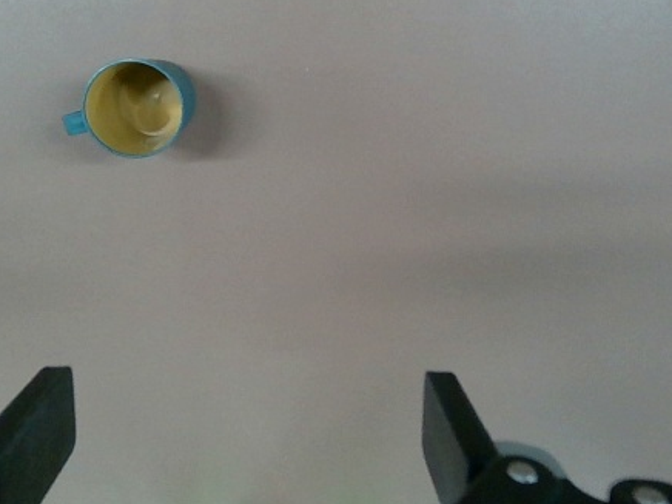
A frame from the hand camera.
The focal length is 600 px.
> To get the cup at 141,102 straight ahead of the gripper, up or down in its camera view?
up
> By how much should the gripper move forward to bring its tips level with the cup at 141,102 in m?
0.418m
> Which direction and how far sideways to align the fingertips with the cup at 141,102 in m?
left 0.131m
